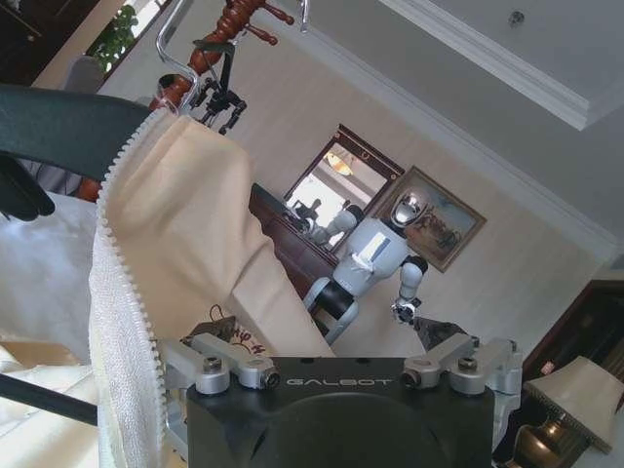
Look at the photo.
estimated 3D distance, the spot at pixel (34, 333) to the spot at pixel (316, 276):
104.6 in
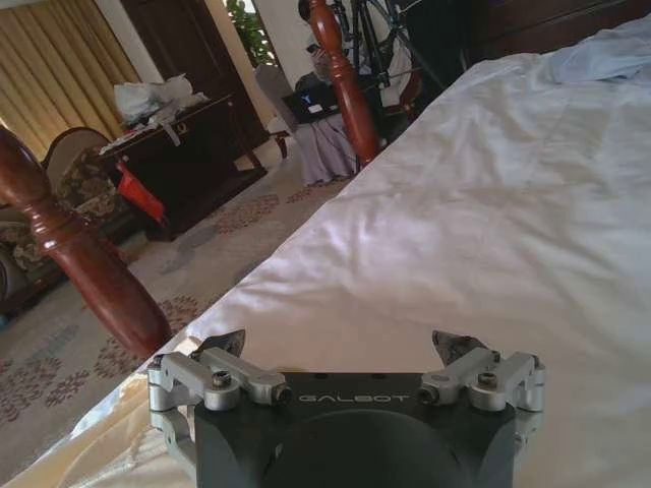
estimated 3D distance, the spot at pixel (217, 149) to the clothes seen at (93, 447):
143.9 in
